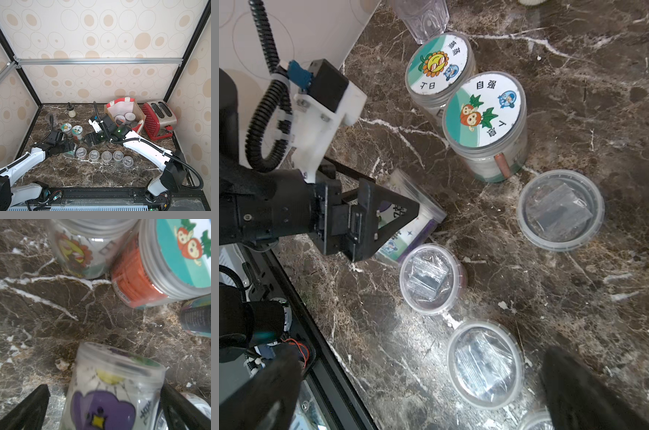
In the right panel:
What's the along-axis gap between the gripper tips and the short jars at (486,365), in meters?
Approximately 0.08 m.
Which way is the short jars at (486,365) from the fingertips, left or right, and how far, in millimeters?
It's 58 mm right.
